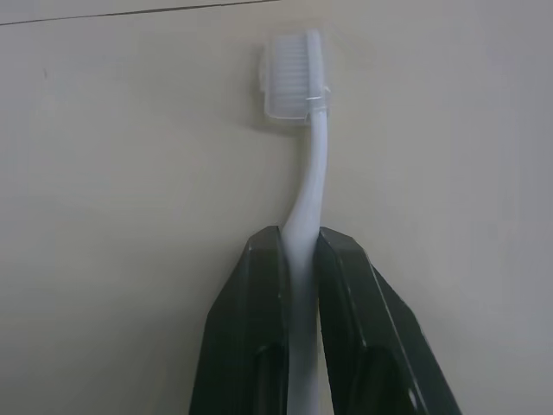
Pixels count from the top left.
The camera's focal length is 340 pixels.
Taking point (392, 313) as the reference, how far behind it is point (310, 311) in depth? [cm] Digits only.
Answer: 2
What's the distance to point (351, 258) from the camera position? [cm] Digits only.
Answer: 7
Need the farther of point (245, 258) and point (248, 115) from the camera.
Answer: point (248, 115)
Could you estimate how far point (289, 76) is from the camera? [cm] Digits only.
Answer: 10
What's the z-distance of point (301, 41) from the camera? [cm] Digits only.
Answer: 11
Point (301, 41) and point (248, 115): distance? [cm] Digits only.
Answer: 3
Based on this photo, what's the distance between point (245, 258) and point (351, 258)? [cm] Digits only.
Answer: 2
